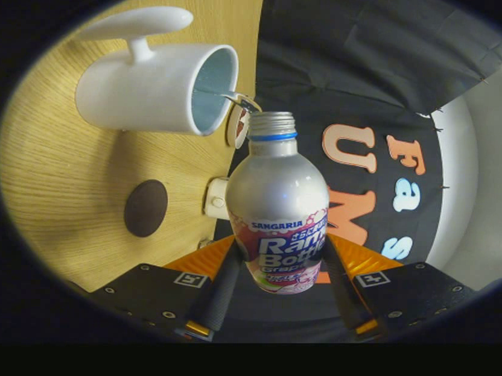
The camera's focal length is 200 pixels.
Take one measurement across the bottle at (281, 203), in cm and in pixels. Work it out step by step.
Physical size ≈ 5.8 cm
Endpoints: (226, 203), (328, 203)
Size in pixels = 328 - 226 = 102 px
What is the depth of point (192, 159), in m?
0.37
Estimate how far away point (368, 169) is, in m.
0.91
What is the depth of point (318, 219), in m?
0.11
